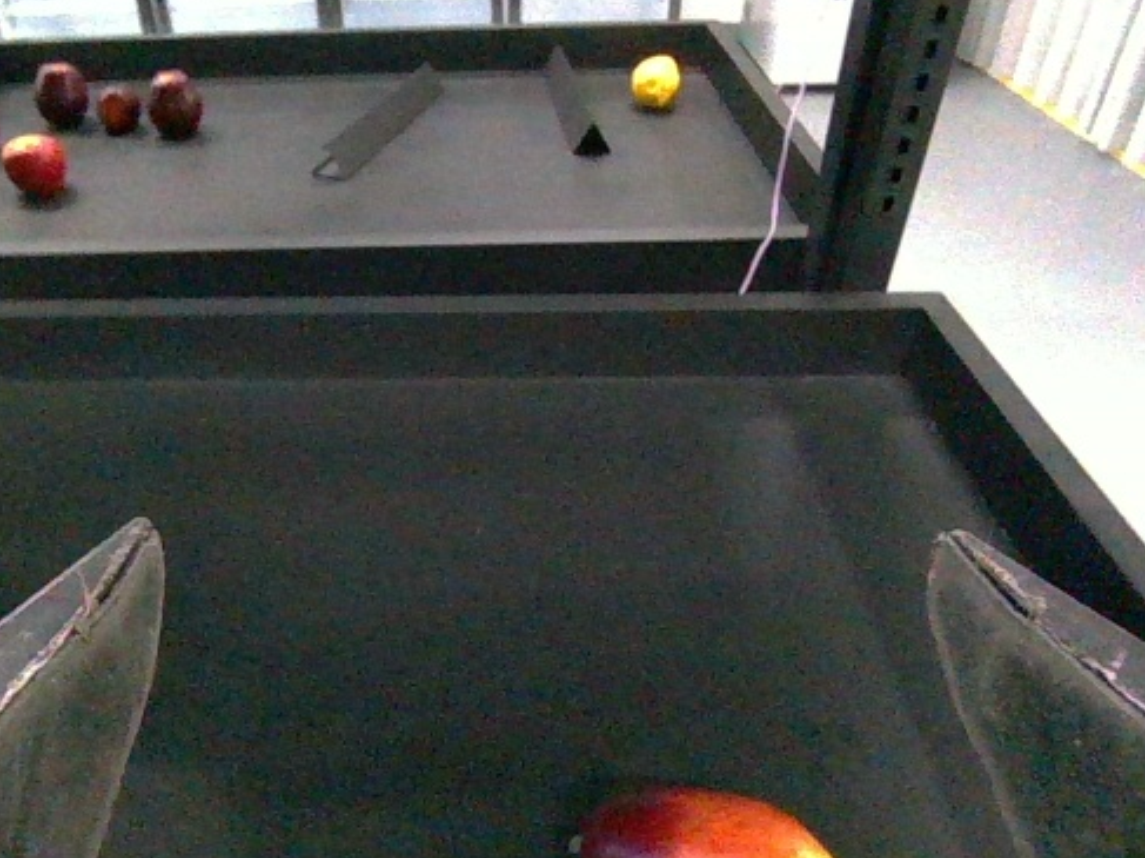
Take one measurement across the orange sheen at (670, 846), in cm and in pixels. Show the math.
Physical size ~ 11.7 cm
Opposite edges: (579, 846), (824, 846)
Apparent size = 824 - 579 = 245 px
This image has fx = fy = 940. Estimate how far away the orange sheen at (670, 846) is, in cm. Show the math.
Distance = focal length * physical size / apparent size = 940 * 11.7 / 245 = 44.9 cm
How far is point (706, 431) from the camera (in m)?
0.76
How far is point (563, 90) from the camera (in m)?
1.34
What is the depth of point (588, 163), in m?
1.18
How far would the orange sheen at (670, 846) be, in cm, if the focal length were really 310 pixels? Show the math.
Distance = focal length * physical size / apparent size = 310 * 11.7 / 245 = 14.8 cm
